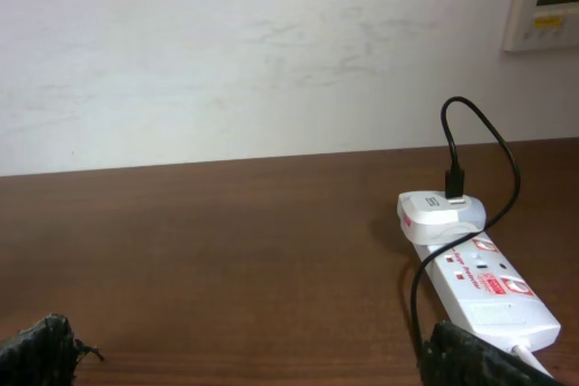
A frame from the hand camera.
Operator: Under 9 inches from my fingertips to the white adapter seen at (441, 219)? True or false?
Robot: False
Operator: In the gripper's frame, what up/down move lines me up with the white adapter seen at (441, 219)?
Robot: 3.3 inches down
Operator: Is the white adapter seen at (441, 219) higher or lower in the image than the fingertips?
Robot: Higher
